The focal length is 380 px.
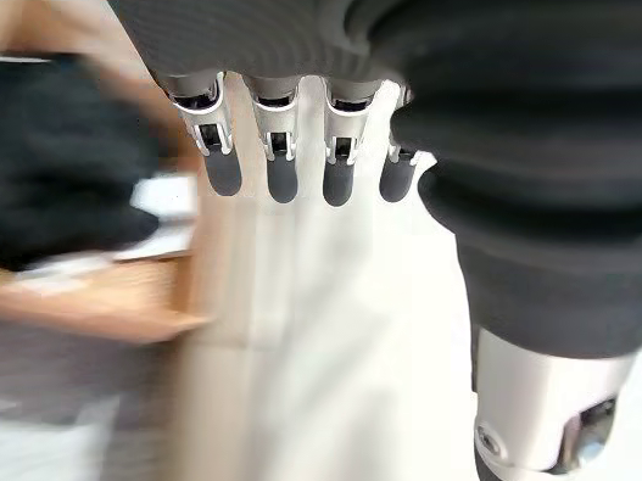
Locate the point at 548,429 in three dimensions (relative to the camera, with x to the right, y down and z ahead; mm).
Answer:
(39, 33, 64)

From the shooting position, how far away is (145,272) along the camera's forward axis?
0.50 metres

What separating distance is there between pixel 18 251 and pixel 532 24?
0.42 meters

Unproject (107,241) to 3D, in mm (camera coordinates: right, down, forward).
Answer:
(-246, 1, 424)

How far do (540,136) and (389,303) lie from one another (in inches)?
15.21

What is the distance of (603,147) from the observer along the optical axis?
4.5 centimetres

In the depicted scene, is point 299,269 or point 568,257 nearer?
point 568,257

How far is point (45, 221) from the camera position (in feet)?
1.15

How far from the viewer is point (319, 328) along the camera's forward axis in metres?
0.43

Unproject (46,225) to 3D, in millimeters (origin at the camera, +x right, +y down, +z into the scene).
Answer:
(-264, -14, 352)

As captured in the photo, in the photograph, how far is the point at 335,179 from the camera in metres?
0.18

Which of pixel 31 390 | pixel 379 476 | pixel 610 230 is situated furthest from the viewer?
pixel 31 390

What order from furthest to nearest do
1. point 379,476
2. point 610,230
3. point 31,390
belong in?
point 31,390, point 379,476, point 610,230

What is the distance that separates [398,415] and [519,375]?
33.9 cm

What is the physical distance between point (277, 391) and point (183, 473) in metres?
0.12

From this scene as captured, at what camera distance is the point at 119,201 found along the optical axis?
408 mm

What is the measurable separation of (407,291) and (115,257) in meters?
0.37

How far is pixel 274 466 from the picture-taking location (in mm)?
367

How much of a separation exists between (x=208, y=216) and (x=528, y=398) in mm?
476

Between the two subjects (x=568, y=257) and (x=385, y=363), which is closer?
(x=568, y=257)

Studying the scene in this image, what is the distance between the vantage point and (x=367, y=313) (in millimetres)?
418

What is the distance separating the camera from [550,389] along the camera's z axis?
60 millimetres

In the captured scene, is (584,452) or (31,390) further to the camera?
(31,390)
